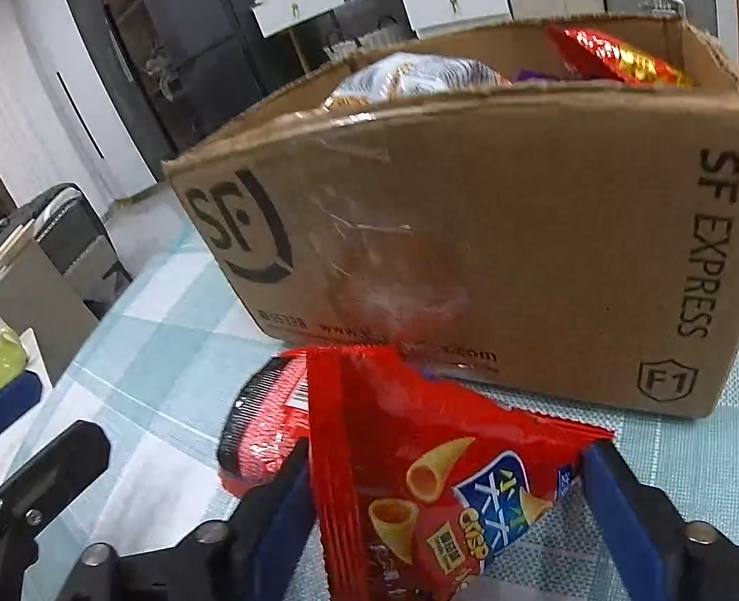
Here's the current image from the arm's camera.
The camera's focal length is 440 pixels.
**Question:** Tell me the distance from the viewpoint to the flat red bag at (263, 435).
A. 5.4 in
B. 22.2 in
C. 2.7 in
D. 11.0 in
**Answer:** A

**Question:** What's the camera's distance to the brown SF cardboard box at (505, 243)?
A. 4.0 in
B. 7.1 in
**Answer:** A

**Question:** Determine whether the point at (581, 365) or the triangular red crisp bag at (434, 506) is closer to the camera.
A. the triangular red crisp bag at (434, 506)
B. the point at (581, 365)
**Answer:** A

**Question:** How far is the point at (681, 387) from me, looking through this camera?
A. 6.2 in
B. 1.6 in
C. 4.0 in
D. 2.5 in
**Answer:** C

